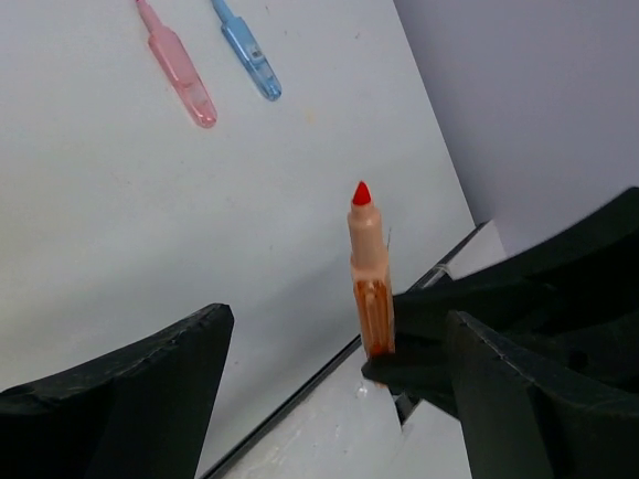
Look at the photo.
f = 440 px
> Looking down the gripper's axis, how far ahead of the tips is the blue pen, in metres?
0.370 m.
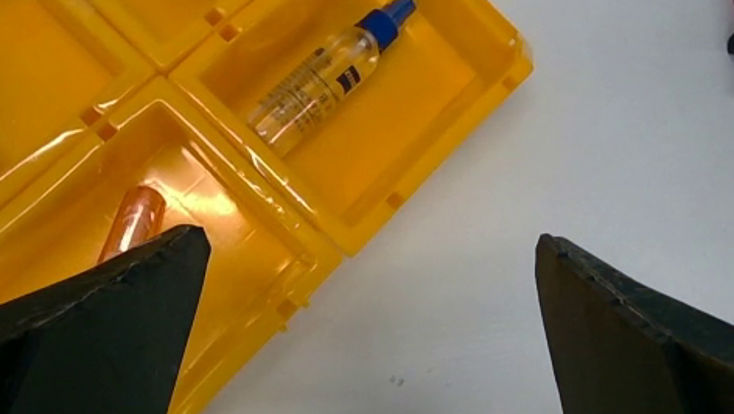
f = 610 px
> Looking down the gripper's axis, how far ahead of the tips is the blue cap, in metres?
0.214 m.
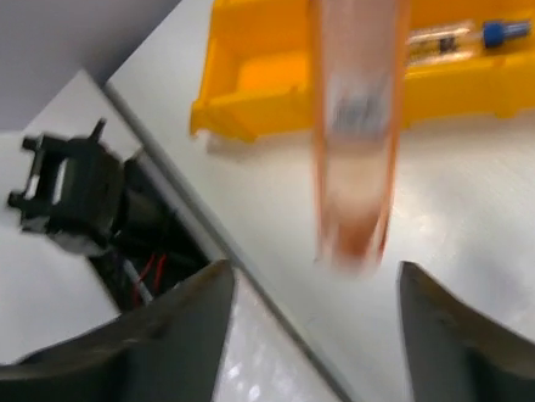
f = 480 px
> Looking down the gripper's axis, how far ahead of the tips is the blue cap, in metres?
0.286 m.
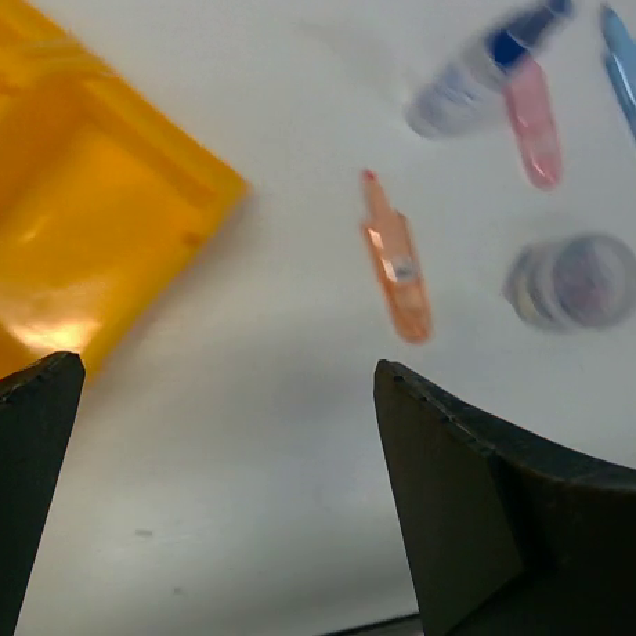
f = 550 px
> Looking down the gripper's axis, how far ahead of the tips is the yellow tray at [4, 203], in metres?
0.166 m.
